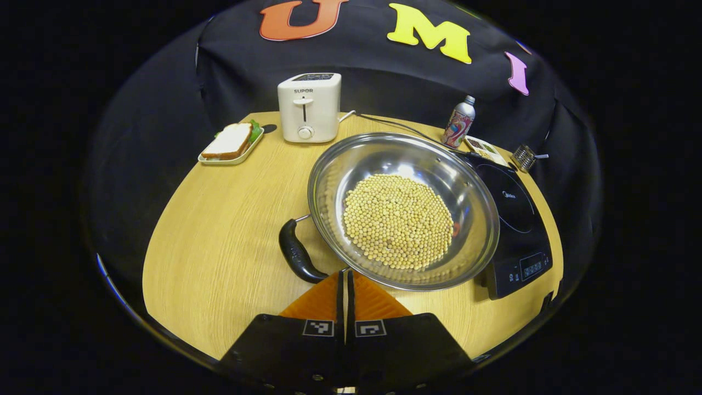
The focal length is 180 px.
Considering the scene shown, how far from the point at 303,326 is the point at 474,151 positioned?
59.1 centimetres

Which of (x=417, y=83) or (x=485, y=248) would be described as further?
(x=417, y=83)

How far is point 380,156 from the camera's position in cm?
28.7

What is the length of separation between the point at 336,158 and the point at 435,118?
23.41 inches

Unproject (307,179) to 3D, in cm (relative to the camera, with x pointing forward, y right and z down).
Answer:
(29.4, -7.3, -4.2)

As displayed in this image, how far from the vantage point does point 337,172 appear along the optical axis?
256mm

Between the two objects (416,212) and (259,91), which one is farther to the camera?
(259,91)

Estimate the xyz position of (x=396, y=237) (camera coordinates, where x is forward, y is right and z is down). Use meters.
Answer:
(0.233, 0.065, 0.057)

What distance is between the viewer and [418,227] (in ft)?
0.800

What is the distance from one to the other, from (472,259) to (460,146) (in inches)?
16.54

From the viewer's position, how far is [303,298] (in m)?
0.096

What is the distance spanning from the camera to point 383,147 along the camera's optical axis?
280 millimetres

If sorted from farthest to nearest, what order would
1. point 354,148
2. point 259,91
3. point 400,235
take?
1. point 259,91
2. point 354,148
3. point 400,235

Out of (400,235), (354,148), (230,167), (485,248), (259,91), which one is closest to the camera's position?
(485,248)

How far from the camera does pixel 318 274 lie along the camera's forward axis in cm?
16.3

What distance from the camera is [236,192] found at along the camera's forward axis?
0.847 feet

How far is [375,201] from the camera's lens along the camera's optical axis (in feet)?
0.878

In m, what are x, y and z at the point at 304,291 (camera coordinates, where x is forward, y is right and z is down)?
(0.179, -0.054, 0.121)

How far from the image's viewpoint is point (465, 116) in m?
0.327

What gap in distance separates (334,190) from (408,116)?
1.814 feet

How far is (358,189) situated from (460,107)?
1.243 ft

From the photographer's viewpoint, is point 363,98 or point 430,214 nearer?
point 430,214

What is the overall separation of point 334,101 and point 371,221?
10.46 inches
